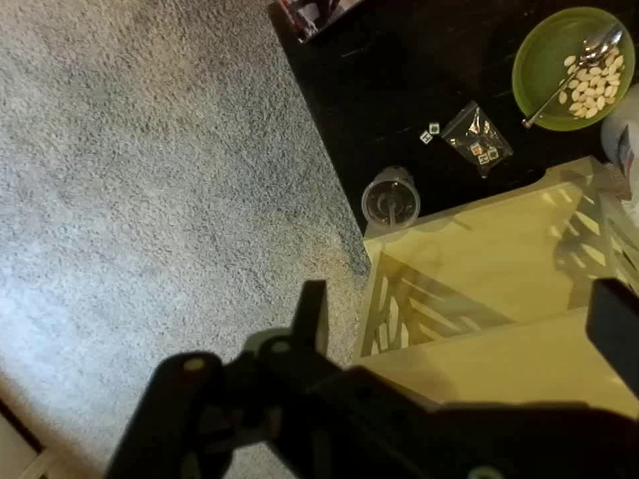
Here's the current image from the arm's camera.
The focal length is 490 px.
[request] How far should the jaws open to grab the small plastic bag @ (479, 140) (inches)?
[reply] About 2.8 inches, judging by the image.
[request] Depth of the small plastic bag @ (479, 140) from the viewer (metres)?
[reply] Estimated at 0.853 metres.
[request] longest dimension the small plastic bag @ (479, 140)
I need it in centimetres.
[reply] Around 11.4 centimetres, longest side.
